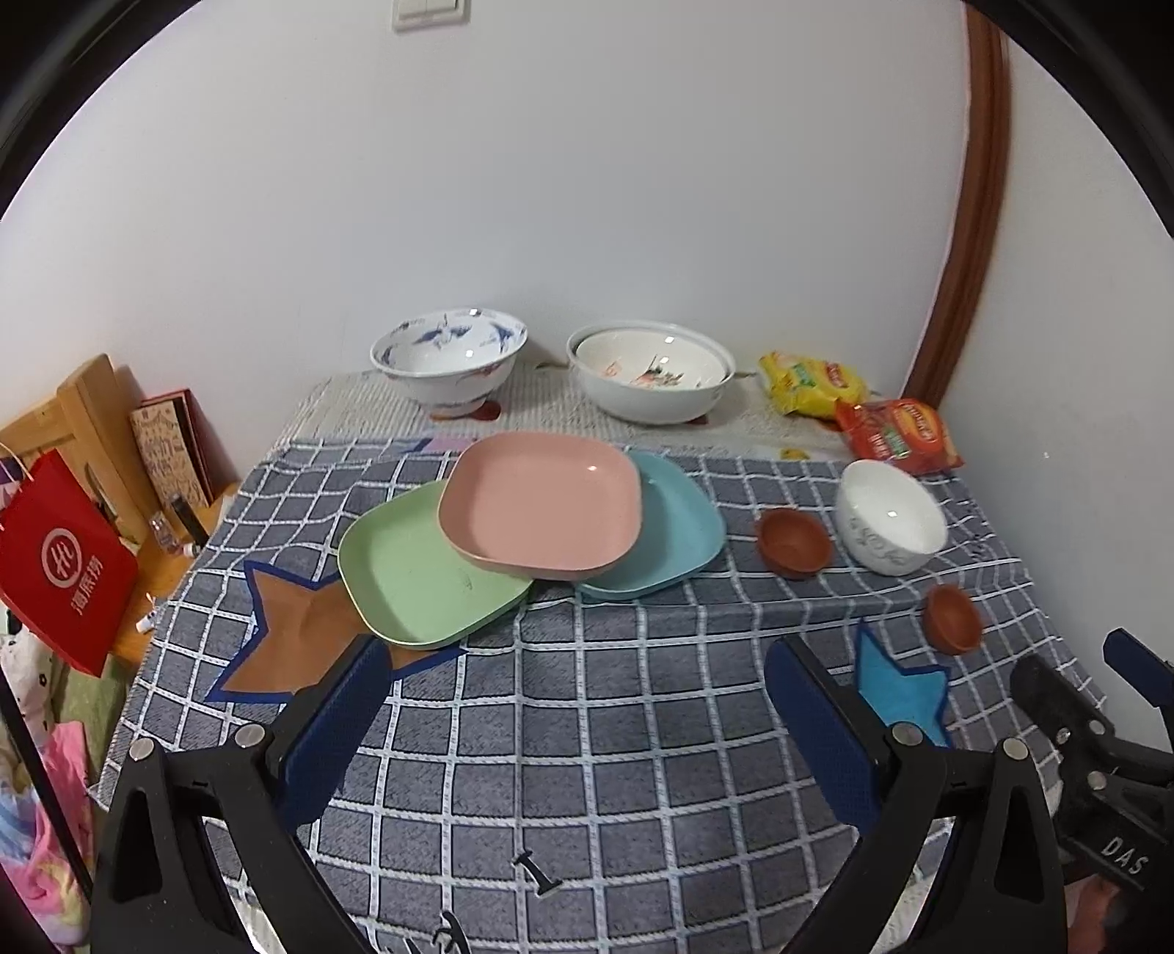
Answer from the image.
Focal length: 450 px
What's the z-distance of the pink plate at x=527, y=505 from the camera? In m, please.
Around 0.351 metres.
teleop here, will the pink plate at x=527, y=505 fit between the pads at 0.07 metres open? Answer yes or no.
No.
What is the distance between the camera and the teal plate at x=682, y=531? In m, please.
Around 0.375 metres.
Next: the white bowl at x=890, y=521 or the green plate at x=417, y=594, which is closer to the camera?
The green plate.
